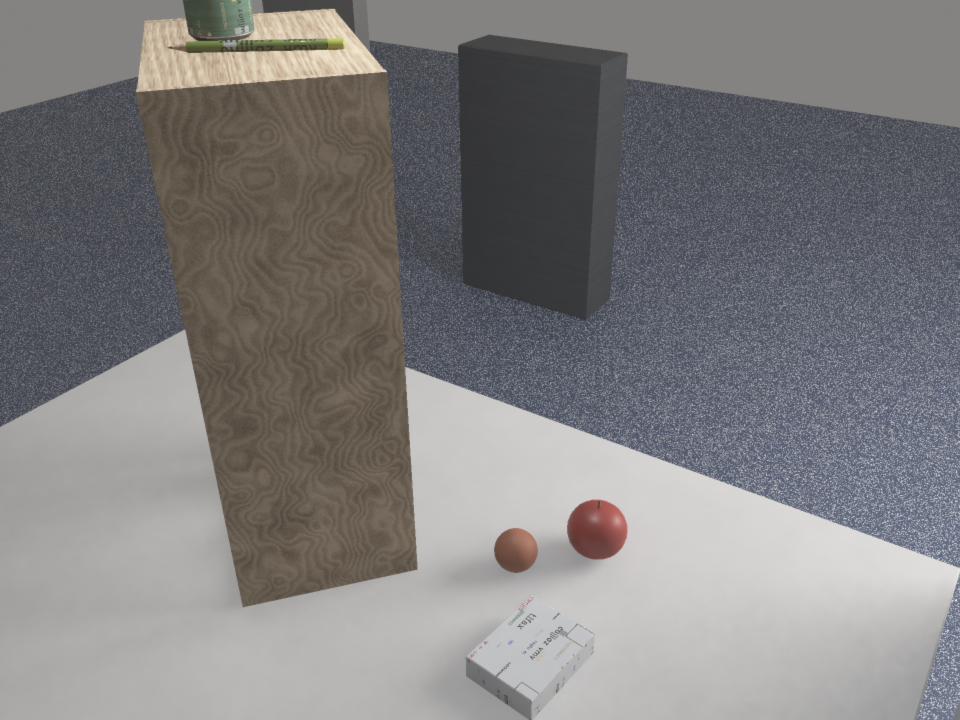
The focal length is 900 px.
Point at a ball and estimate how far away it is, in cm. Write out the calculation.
Pixel: (515, 550)
Edge pixels: (500, 535), (531, 565)
Apparent size = sqrt((531 - 500)^2 + (565 - 535)^2) = 43 px
True size: about 4.1 cm
Distance from the camera = focal length * true size / apparent size = 900 * 4.1 / 43 = 85.8 cm
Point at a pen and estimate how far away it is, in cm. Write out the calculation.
Pixel: (260, 45)
Edge pixels: (168, 47), (344, 43)
Apparent size = sqrt((344 - 168)^2 + (47 - 43)^2) = 176 px
True size: about 13.4 cm
Distance from the camera = focal length * true size / apparent size = 900 * 13.4 / 176 = 68.5 cm
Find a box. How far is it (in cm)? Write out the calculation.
Pixel: (530, 657)
Edge pixels: (493, 694), (565, 616)
Apparent size = sqrt((565 - 493)^2 + (694 - 616)^2) = 106 px
True size: about 9.4 cm
Distance from the camera = focal length * true size / apparent size = 900 * 9.4 / 106 = 79.8 cm
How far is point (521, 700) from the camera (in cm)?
73.4
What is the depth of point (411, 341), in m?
2.779
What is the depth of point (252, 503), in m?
0.790
